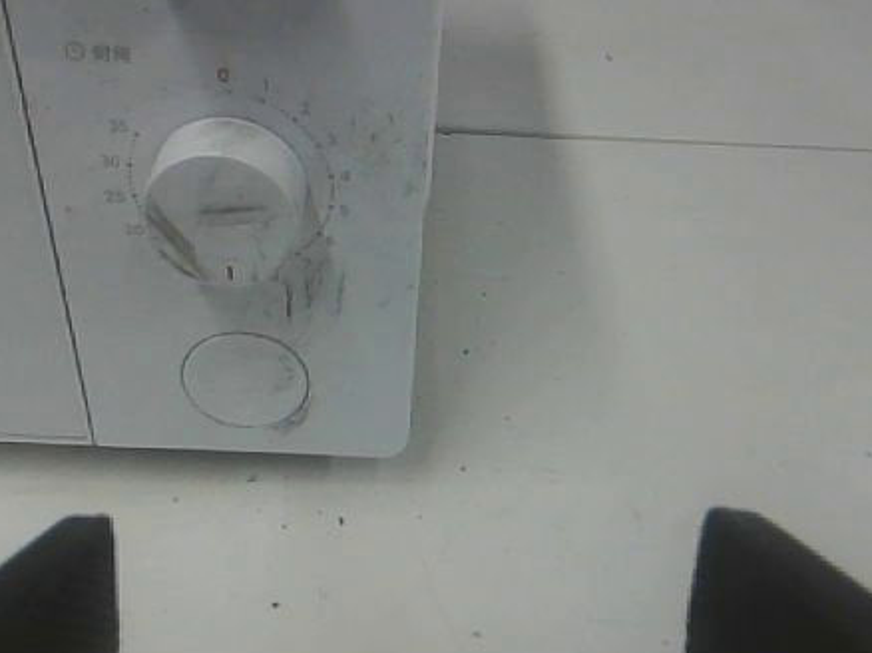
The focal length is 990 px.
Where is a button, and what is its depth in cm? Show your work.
Pixel: (243, 379)
Endpoints: (184, 380), (307, 380)
Size in pixels = 307 - 184 = 123 px
Actual size ≈ 3.5 cm
Depth = focal length × actual size / size in pixels = 990 × 3.5 / 123 = 28.2 cm
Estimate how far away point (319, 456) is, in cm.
32.1
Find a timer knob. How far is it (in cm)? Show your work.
Pixel: (227, 190)
Endpoints: (225, 118), (225, 283)
Size in pixels = 283 - 118 = 165 px
Actual size ≈ 3.9 cm
Depth = focal length × actual size / size in pixels = 990 × 3.9 / 165 = 23.4 cm
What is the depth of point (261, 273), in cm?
23.9
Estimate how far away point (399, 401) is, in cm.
28.7
